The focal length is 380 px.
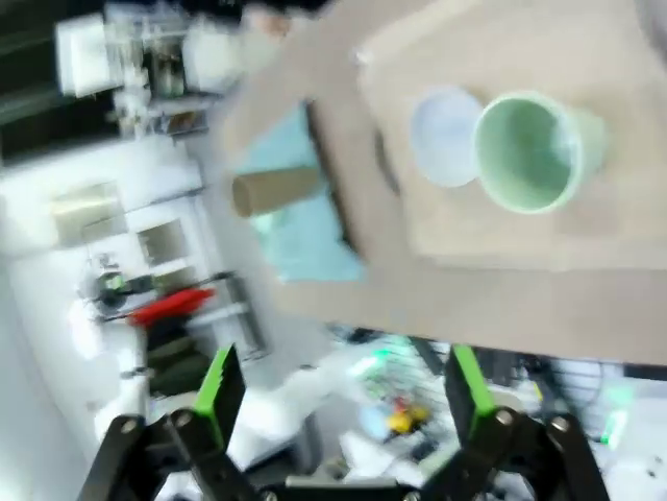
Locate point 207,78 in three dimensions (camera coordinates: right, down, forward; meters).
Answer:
(-0.946, -1.306, 2.423)

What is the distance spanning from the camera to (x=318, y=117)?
2.219ft

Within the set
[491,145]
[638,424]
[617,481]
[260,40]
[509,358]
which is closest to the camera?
[491,145]

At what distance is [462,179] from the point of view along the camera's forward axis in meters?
0.415

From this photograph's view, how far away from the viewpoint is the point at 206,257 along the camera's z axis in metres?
4.259

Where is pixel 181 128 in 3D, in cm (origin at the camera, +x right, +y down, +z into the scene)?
(-151.2, -125.7, 330.1)

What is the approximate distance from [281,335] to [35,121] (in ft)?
11.755

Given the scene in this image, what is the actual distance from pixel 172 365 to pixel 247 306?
1.117 meters

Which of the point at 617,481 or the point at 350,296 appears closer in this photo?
the point at 617,481

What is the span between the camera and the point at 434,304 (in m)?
0.602

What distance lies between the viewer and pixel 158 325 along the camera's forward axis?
3.755m

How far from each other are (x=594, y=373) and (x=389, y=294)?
1.330 feet

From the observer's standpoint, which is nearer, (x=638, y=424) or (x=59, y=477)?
(x=638, y=424)

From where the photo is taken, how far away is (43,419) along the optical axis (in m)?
2.584

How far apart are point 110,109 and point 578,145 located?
4496 mm

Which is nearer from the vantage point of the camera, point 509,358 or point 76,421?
point 509,358

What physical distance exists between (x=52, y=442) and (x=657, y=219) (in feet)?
13.654

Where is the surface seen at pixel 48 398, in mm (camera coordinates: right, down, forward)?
(-3035, 1454, 2942)

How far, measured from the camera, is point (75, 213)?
3379 mm

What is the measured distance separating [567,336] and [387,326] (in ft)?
1.221

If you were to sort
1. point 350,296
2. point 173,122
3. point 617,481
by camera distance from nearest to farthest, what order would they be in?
point 617,481, point 350,296, point 173,122

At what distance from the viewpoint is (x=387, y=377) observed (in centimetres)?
102.1

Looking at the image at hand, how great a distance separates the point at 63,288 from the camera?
3310 mm
